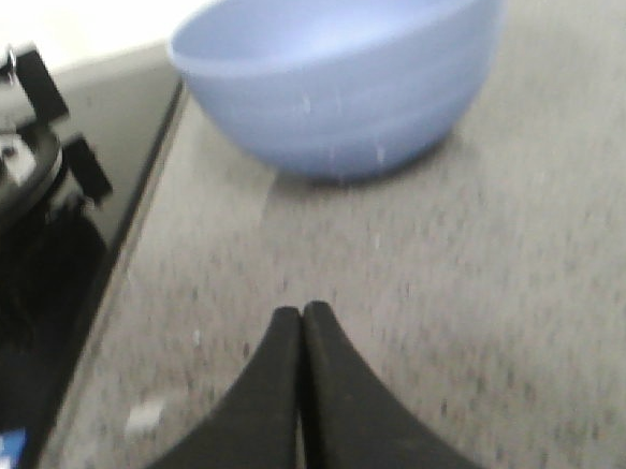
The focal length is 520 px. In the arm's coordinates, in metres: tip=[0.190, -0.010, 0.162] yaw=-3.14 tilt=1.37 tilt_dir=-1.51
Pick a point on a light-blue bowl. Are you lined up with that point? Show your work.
Light-blue bowl: pixel (340, 66)
Spot straight below the gripper: (356, 454)
Error right in the picture ≈ 0.022 m (measured parallel to the ground, though from here the point appears left of the landing spot)
Error up in the picture ≈ 0.078 m
Picture right, in the arm's axes = (cos(yaw), sin(yaw)) = (cos(-3.14), sin(-3.14)) = (-1.000, -0.002)
Picture up, in the arm's axes = (-sin(yaw), cos(yaw)) = (0.002, -1.000)
Move = error right * picture right + error up * picture up = 0.022 * (-1.000, -0.002) + 0.078 * (0.002, -1.000) = (-0.022, -0.078) m
Goal = tip + move = (0.190, -0.010) + (-0.022, -0.078) = (0.168, -0.088) m
Length of the move = sqrt((-0.022)^2 + (-0.078)^2) = 0.081 m
Lined up (within 0.02 m)? 0.081 >= 0.02, so no
